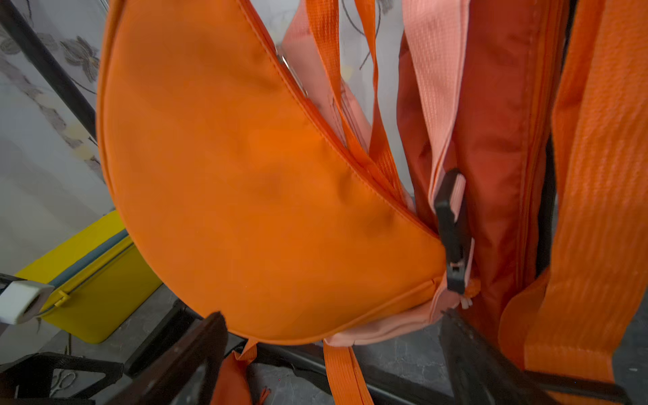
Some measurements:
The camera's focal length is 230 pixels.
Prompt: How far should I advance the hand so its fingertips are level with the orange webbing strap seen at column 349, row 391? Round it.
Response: approximately 4 in

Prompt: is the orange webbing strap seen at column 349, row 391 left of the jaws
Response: no

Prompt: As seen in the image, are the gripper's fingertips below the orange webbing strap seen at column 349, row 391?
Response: no

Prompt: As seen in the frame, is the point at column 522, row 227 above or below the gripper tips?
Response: above

